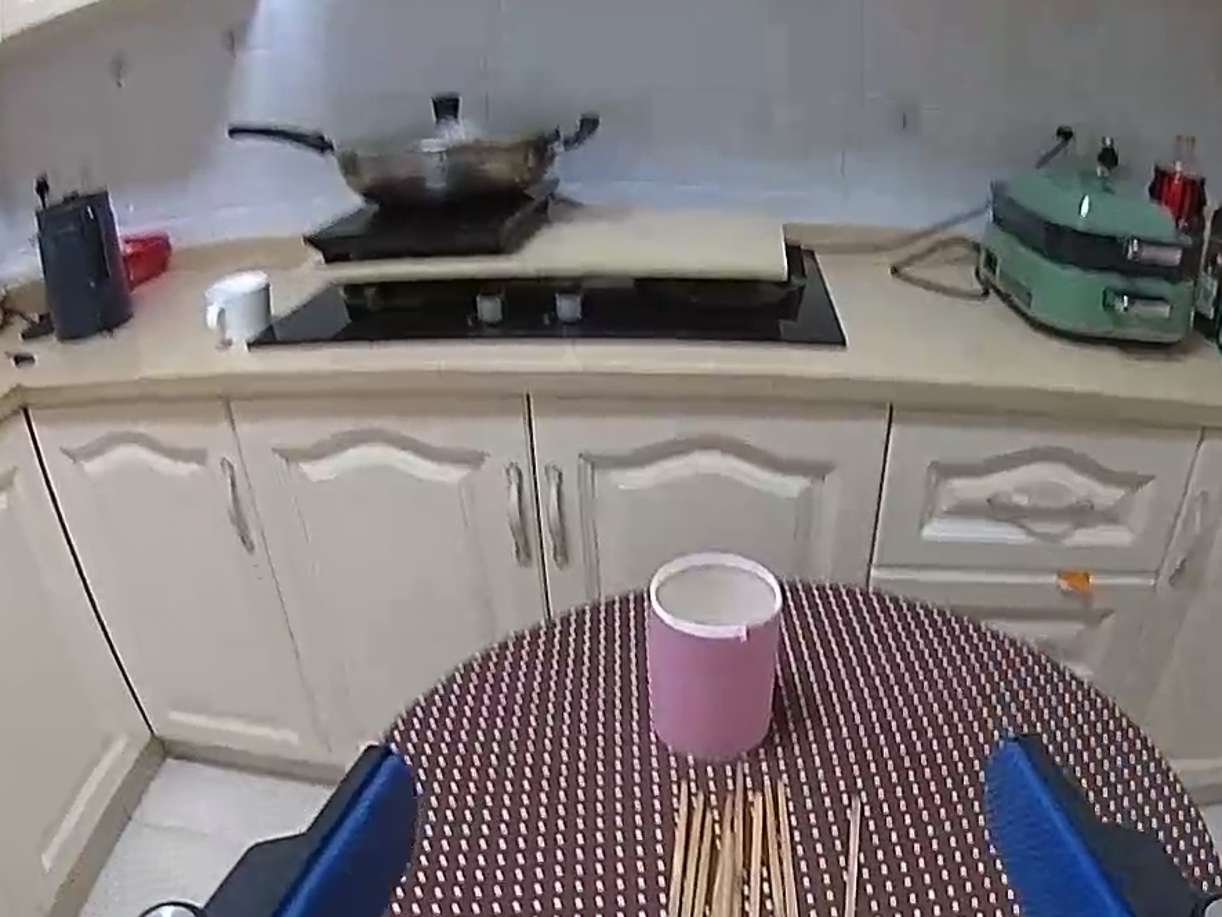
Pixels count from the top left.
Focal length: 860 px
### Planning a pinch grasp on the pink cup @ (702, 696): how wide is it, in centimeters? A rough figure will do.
8 cm.

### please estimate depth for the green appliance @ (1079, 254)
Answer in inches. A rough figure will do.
39 in.

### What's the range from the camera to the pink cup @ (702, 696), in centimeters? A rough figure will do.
53 cm.

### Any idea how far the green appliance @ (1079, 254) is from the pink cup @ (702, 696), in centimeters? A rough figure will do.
81 cm.

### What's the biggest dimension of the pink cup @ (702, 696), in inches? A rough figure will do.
5 in.

